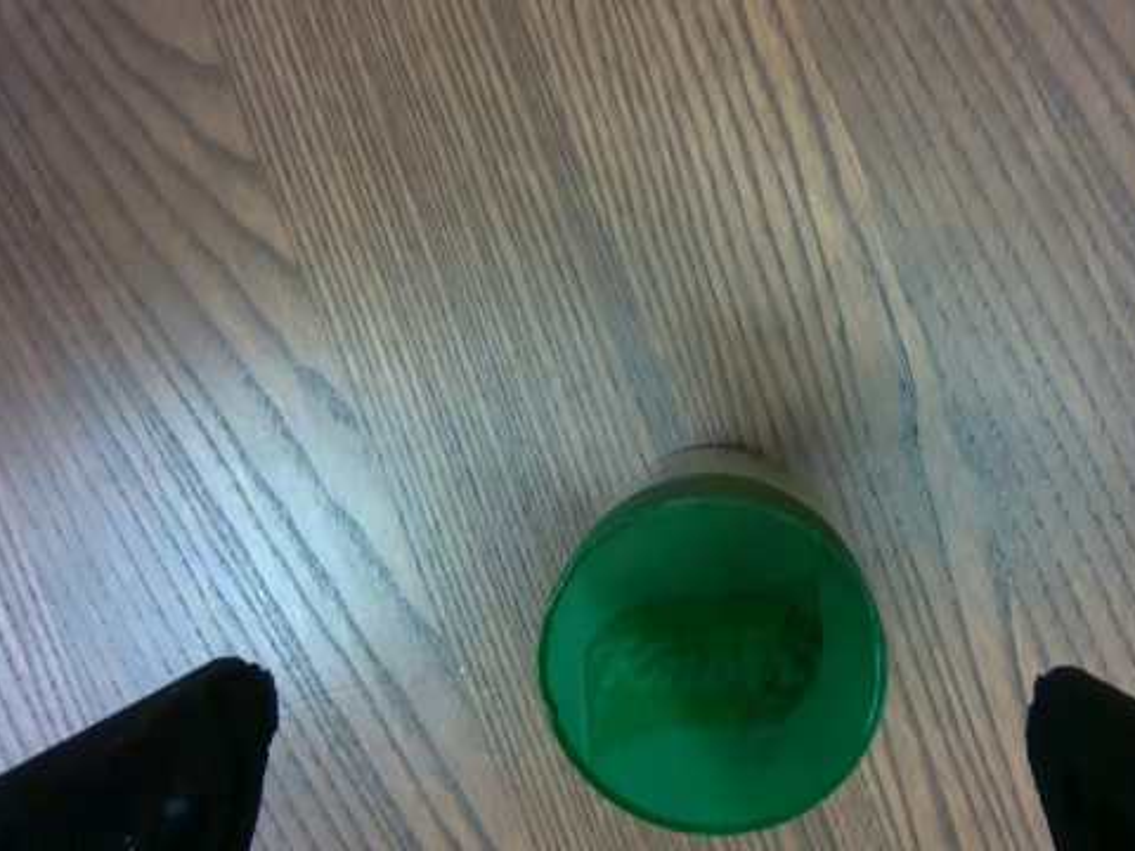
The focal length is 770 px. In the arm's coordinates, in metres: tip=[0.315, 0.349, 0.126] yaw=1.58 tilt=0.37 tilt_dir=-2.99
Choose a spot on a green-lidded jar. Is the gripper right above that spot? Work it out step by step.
Green-lidded jar: pixel (710, 634)
Where the gripper would land: (678, 597)
Gap right in the picture: about 0.006 m
Gap up in the picture: about -0.007 m
Picture right, in the arm's axes = (cos(yaw), sin(yaw)) = (cos(1.58), sin(1.58)) = (-0.009, 1.000)
Picture up, in the arm's axes = (-sin(yaw), cos(yaw)) = (-1.000, -0.009)
Move = gap right * picture right + gap up * picture up = 0.006 * (-0.009, 1.000) + (-0.007) * (-1.000, -0.009) = (0.007, 0.006) m
Target = tip + move = (0.315, 0.349) + (0.007, 0.006) = (0.322, 0.355) m
Distance to move = sqrt(0.007^2 + 0.006^2) = 0.009 m
Lined up (within 0.02 m)? 0.009 < 0.02, so yes
